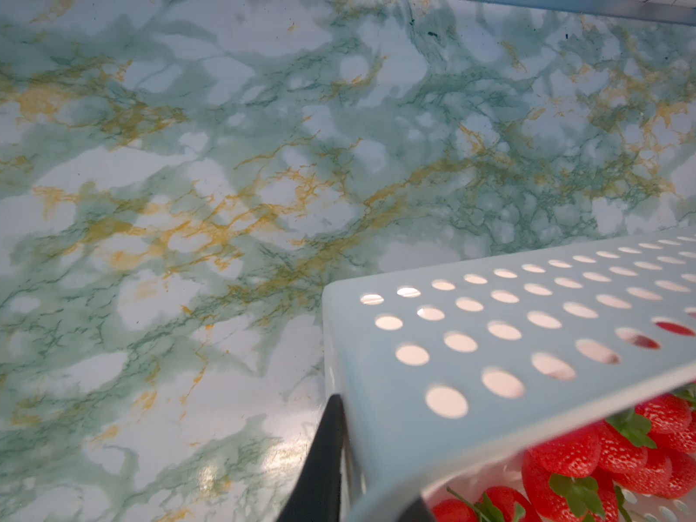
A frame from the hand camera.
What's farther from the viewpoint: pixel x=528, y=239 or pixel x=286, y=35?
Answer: pixel x=528, y=239
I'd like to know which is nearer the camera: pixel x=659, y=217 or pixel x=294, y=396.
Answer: pixel x=294, y=396
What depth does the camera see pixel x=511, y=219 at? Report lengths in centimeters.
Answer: about 31 centimeters
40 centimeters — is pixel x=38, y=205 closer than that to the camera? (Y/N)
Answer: Y
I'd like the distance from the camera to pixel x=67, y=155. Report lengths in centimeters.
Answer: about 21 centimeters
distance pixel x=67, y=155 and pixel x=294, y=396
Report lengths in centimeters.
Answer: about 25 centimeters
